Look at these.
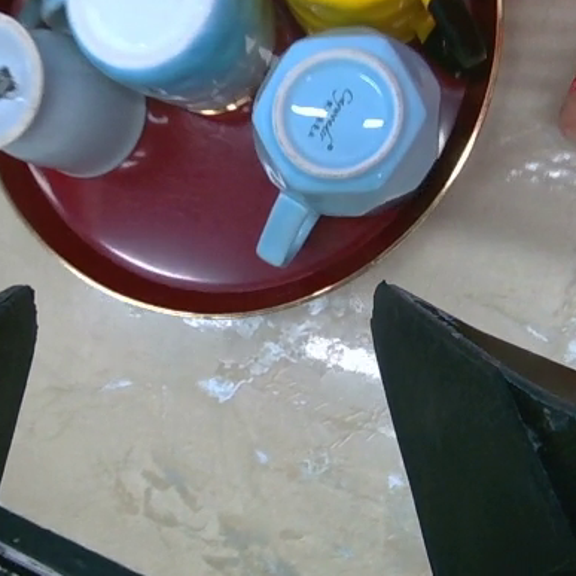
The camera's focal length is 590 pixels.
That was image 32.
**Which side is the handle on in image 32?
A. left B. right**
B

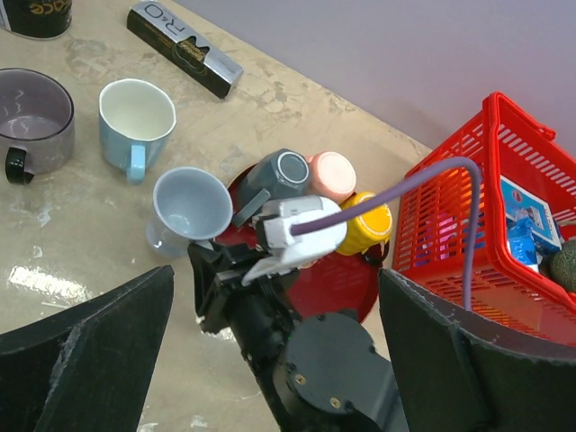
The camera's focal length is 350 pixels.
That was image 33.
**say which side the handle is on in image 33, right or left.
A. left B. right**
A

